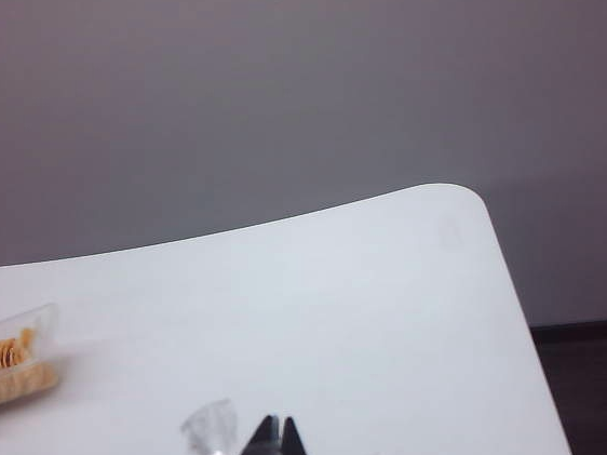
> Which is the closer of the two, pixel x=127, y=330 or pixel x=282, y=362?
Pixel x=282, y=362.
> Which one is more in the foreground, pixel x=462, y=168 or pixel x=479, y=454?
Pixel x=479, y=454.
> Please tell me the depth of pixel x=165, y=331 as seen from the camera. A rough figure will do.
41 centimetres.
> What's the front-to-back distance from pixel x=294, y=309 to pixel x=446, y=69, relative to the camera? A rough figure will do.
29 centimetres.
